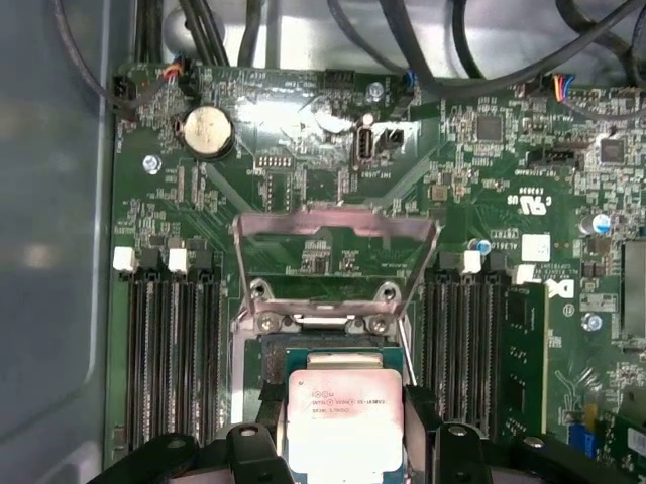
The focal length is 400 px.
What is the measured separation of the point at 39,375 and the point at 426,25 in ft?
0.71

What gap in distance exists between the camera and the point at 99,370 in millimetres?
163

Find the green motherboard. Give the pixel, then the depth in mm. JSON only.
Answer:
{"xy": [303, 172], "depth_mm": 174}

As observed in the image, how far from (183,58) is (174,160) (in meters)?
0.04

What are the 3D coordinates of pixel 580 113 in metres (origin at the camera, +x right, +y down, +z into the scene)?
(0.108, -0.056, 0.165)

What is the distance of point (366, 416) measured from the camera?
14.6 centimetres

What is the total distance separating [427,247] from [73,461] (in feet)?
0.54

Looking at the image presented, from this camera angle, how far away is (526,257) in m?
0.18

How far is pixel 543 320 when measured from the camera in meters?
0.14

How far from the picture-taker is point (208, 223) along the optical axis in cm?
17.1

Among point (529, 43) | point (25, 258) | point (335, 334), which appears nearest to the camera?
point (25, 258)

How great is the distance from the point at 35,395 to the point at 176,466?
0.07m

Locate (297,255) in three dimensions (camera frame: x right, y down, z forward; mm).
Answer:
(-10, 3, 173)

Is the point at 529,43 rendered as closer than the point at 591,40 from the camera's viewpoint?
No

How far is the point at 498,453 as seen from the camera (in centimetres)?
10.8

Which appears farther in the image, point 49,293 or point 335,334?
point 335,334

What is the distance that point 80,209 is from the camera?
0.490 ft

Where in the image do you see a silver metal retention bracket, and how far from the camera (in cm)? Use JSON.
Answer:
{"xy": [338, 226], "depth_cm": 17.4}

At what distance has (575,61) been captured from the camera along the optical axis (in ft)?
0.64
